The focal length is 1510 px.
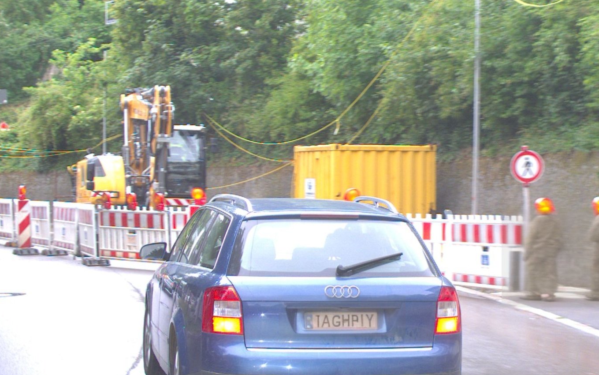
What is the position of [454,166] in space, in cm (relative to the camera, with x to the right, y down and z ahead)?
(325, -45, 3168)

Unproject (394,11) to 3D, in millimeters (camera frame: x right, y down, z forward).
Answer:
(2015, -3702, 32001)

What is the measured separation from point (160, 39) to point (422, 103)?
15867 mm

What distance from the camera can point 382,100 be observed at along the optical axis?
3559cm

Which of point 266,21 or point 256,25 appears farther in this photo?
point 266,21

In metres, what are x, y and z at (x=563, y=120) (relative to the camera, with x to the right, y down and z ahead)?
(4.71, -1.18, 26.82)

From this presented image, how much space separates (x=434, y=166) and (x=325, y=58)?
10.0 m

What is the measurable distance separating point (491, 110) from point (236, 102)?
17.9m

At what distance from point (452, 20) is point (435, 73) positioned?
1313 millimetres

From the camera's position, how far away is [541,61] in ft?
86.9

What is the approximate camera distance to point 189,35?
161 ft

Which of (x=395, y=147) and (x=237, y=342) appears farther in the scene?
(x=395, y=147)

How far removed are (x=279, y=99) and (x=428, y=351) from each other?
34.9 m

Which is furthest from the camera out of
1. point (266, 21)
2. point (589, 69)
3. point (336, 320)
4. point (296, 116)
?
point (266, 21)

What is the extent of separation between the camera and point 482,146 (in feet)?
101

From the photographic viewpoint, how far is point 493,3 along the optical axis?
28.0 meters

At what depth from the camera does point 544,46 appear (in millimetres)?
26596

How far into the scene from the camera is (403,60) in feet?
102

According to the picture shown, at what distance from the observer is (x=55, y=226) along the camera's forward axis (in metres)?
32.6

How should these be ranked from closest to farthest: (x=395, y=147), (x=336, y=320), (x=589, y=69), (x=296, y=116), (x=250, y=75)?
(x=336, y=320), (x=589, y=69), (x=395, y=147), (x=296, y=116), (x=250, y=75)

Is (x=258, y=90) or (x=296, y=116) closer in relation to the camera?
(x=296, y=116)

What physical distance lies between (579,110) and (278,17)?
17.2m

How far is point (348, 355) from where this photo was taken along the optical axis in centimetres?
801
